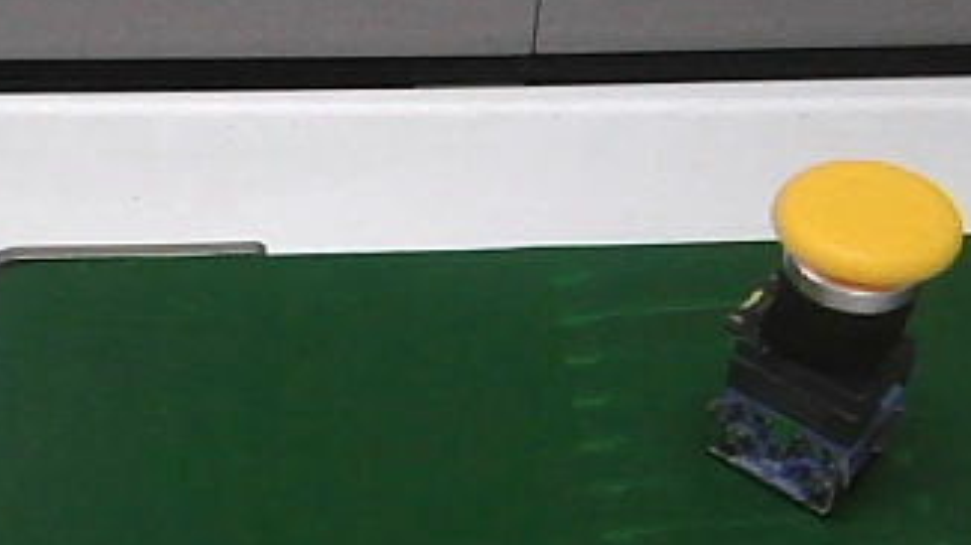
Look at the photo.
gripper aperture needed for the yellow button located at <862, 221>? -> 3.8cm.
